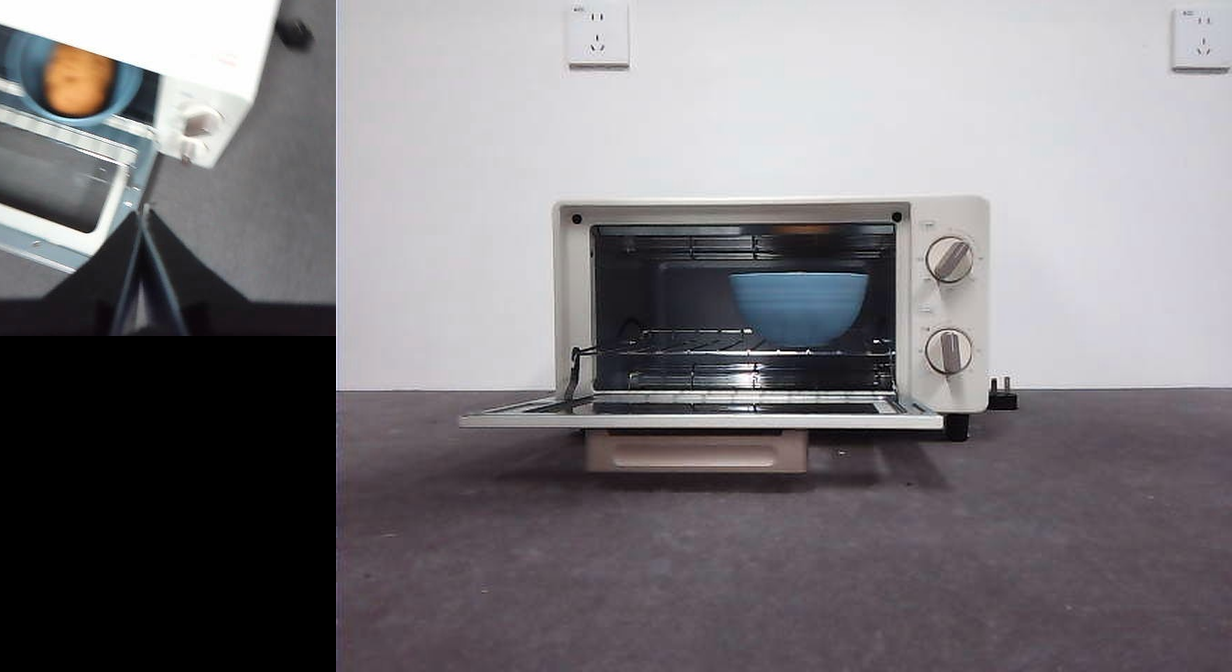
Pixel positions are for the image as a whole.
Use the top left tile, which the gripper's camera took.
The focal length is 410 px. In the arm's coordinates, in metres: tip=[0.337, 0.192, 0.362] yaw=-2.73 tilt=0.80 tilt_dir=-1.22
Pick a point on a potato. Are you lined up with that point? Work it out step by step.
Potato: pixel (76, 80)
Going straight down, the gripper lands at: (120, 296)
Offset right in the picture ~ -0.051 m
Offset up in the picture ~ 0.180 m
Picture right, in the arm's axes = (cos(yaw), sin(yaw)) = (cos(-2.73), sin(-2.73)) = (-0.916, -0.400)
Picture up, in the arm's axes = (-sin(yaw), cos(yaw)) = (0.400, -0.916)
Move = offset right * picture right + offset up * picture up = -0.051 * (-0.916, -0.400) + 0.180 * (0.400, -0.916) = (0.119, -0.144) m
Target = tip + move = (0.337, 0.192) + (0.119, -0.144) = (0.456, 0.048) m
Length of the move = sqrt(0.119**2 + (-0.144)**2) = 0.187 m
Lined up (within 0.02 m)? 0.187 >= 0.02, so no
